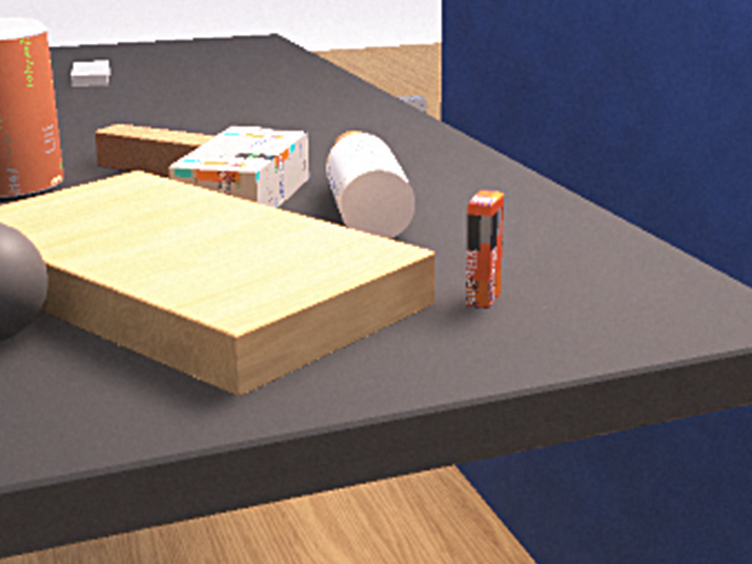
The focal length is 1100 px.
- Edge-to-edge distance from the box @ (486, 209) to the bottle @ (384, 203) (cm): 8.9cm
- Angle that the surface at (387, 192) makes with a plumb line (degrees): 0 deg
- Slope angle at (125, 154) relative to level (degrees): 90 deg
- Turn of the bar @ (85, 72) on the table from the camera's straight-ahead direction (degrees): 12 deg
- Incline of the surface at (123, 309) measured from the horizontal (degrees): 90 deg
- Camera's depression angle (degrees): 21 deg
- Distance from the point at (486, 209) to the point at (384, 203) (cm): 11.9cm
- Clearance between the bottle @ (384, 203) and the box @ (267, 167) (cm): 1.9cm
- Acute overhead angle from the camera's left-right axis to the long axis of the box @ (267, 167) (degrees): 77 deg
